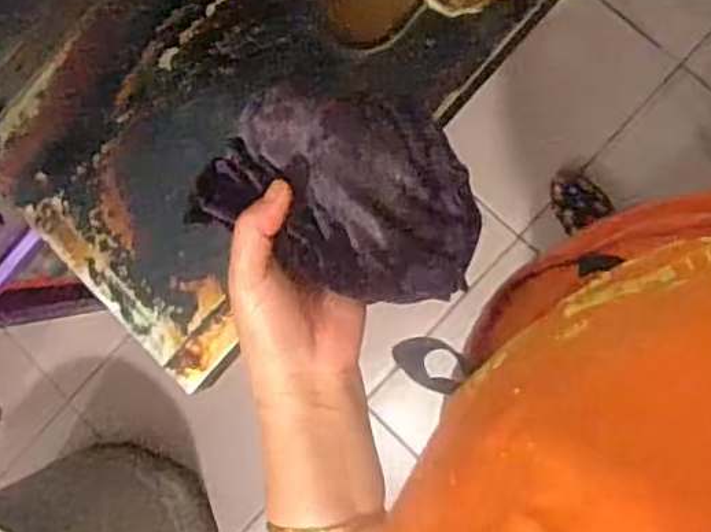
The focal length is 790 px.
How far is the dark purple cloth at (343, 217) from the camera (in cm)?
44.8
